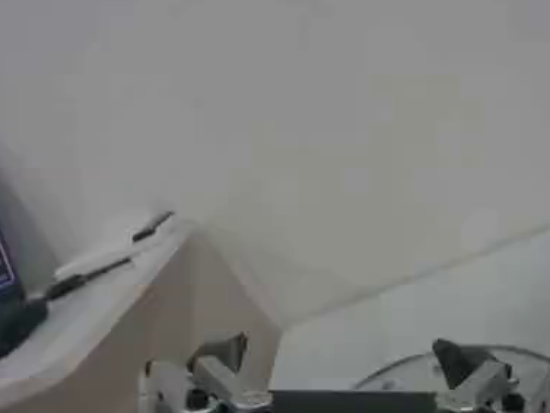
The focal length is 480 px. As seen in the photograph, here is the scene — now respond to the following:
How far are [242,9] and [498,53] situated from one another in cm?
32.7

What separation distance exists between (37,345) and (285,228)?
0.350 metres

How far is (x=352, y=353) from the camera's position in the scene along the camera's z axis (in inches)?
23.32

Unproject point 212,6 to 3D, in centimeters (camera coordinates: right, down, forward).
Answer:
(-7.8, -25.4, 63.2)

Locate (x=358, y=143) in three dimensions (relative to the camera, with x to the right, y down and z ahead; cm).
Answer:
(11.4, -8.5, 65.0)

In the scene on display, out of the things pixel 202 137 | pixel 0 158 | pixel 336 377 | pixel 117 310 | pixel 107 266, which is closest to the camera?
pixel 117 310

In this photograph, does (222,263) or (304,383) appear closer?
(304,383)

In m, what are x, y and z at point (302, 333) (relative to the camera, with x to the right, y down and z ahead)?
(0.042, 0.187, 0.703)

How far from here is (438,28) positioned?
591mm

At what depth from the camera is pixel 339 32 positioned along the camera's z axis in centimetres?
61.4

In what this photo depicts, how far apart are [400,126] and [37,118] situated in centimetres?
50.9

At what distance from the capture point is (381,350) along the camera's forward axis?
0.568 m

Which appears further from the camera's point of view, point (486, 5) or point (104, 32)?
point (104, 32)

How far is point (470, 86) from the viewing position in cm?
60.4

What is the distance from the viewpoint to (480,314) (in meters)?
0.533

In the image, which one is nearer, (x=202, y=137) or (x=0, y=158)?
(x=202, y=137)

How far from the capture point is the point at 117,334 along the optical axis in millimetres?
799

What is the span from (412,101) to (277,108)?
0.178m

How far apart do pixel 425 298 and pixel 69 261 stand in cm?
54.0

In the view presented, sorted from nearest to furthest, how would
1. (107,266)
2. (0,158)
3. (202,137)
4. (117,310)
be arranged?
1. (117,310)
2. (107,266)
3. (202,137)
4. (0,158)

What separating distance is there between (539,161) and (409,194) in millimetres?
176

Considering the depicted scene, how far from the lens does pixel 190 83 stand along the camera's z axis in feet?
2.183

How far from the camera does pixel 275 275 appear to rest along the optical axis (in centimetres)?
72.7
